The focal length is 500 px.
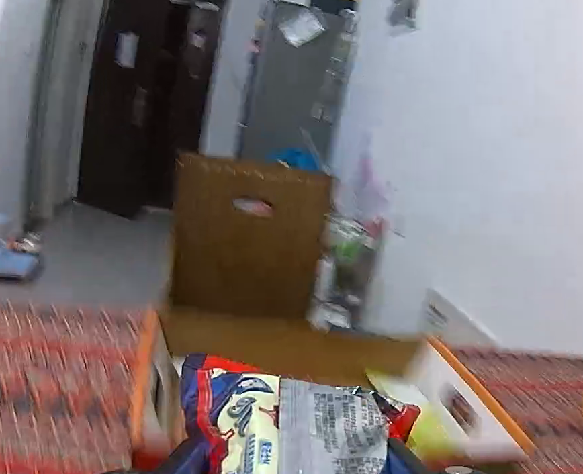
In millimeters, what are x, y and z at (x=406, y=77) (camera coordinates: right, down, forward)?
(512, -738, 2168)

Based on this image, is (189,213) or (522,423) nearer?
(522,423)

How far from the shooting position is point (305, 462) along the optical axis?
126 millimetres

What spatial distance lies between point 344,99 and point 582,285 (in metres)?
2.324

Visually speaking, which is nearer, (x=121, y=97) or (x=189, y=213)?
(x=189, y=213)

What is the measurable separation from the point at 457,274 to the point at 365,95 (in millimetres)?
1450

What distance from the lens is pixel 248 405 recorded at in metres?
0.142

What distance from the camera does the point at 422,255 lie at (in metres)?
1.799

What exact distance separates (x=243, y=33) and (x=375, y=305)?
3374mm

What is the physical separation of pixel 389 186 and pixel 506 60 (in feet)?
2.953

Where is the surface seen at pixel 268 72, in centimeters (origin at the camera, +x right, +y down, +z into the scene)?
(-14.1, -102.8, 300.2)

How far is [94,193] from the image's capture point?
4413 mm

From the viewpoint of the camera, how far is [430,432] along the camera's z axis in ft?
1.518

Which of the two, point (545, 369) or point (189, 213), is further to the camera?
point (189, 213)

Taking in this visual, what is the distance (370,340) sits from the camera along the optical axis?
571mm

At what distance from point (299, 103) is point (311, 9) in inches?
24.52

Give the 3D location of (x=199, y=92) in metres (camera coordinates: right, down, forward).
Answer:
(-0.860, -1.392, 4.587)

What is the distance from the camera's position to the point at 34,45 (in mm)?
2864

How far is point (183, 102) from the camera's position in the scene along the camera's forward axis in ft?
15.009

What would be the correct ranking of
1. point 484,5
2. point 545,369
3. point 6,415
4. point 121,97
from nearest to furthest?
point 6,415 < point 545,369 < point 484,5 < point 121,97

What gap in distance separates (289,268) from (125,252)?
7.728 feet

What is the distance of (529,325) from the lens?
1.159 meters

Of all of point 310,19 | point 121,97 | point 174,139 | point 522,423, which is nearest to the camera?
point 522,423
